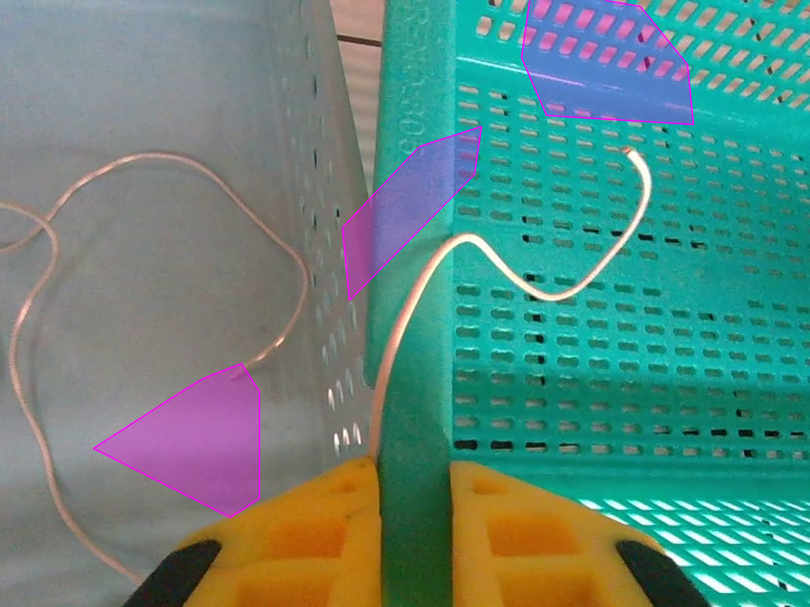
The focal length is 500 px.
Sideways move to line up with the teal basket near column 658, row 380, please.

right by 0.114 meters

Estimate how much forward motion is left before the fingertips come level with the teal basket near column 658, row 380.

about 0.118 meters

